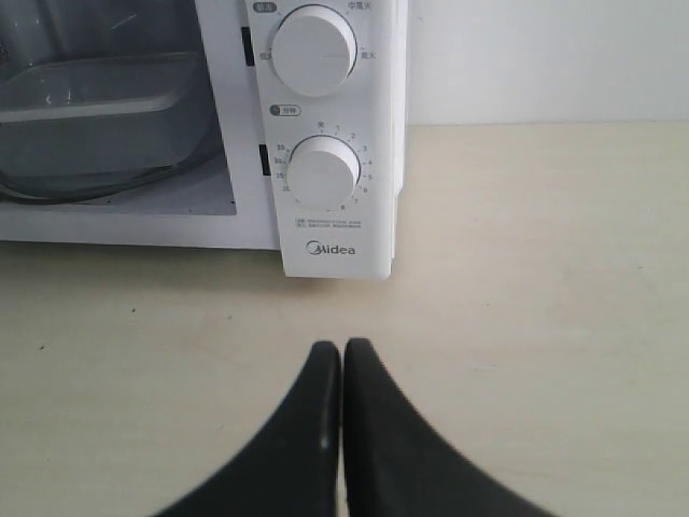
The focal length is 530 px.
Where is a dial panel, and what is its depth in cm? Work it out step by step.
Position in the image: (324, 173)
Endpoints: (322, 136), (322, 210)
Apparent size = 210 - 136 = 74 px
Real size ≈ 4.8 cm
Depth = focal length × real size / apparent size = 530 × 4.8 / 74 = 34.4 cm
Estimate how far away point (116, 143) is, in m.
0.438
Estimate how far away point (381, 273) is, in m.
0.376
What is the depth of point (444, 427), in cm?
30.2
